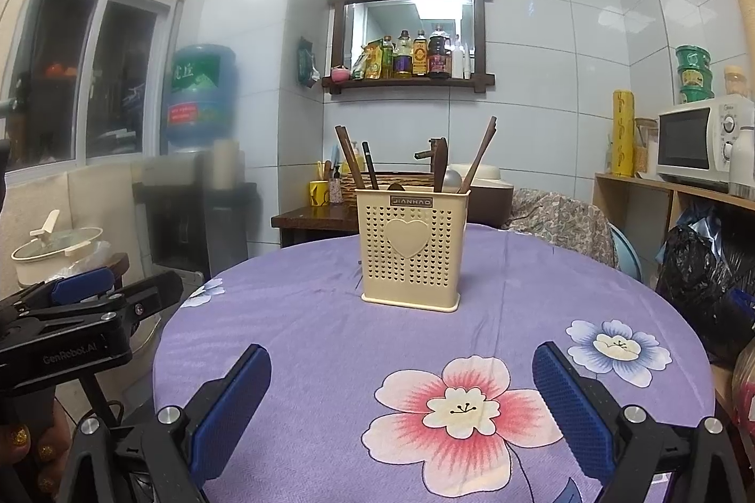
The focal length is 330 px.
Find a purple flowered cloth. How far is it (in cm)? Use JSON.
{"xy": [402, 462], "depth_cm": 19.5}
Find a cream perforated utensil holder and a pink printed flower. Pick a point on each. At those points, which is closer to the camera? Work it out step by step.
Cream perforated utensil holder: pixel (411, 233), depth ≈ 40.4 cm
Pink printed flower: pixel (455, 423), depth ≈ 23.2 cm
Depths: 23.2 < 40.4
Answer: pink printed flower
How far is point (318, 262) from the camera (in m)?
0.601
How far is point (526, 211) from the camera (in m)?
1.039
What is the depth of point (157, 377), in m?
0.244
